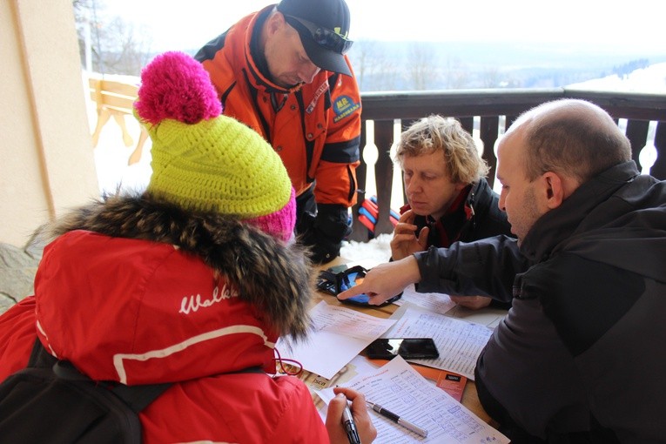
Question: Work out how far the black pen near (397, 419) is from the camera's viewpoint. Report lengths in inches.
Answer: I'd estimate 42.2in.

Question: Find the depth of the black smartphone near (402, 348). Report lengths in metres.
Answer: I'd estimate 1.241m.

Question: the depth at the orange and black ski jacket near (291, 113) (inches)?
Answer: 68.9in or so.

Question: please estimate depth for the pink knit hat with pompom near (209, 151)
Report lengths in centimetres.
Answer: 86.6cm.

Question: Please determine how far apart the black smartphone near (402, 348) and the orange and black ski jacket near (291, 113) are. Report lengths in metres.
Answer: That's roughly 0.745m.

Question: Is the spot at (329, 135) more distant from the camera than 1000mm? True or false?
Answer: True.

